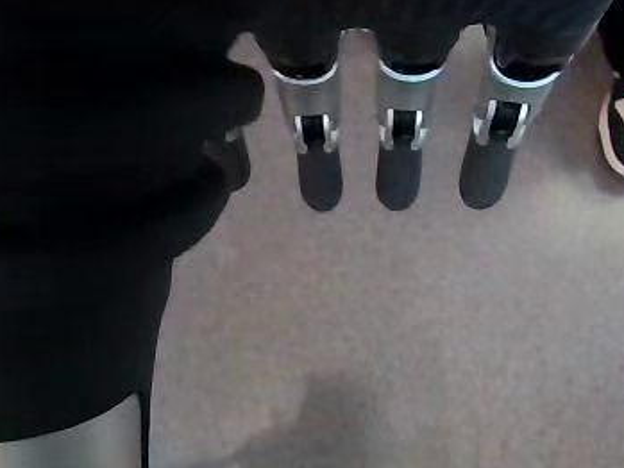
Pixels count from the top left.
Pixel (399, 443) or pixel (607, 118): which one is nearer the camera? Tell me briefly.
Answer:
Pixel (399, 443), I think.
From the camera's point of view, is pixel (202, 208) or pixel (458, 256) farther away? Answer in a sentence.
Answer:
Pixel (458, 256) lies farther out.
Please determine how far apart pixel (202, 208) and pixel (458, 256) are. Tell me briefly.
Answer:
About 571 mm.
How far from the camera would you say pixel (281, 392) is? Tell me briefly.
Answer:
Looks like 548 mm.
